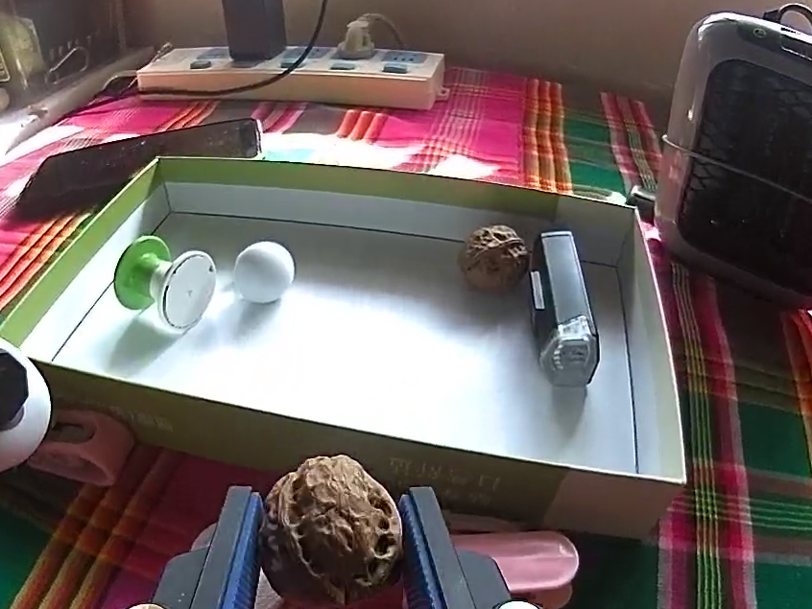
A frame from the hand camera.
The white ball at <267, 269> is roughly 1 inch across.
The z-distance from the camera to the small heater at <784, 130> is 7 inches.
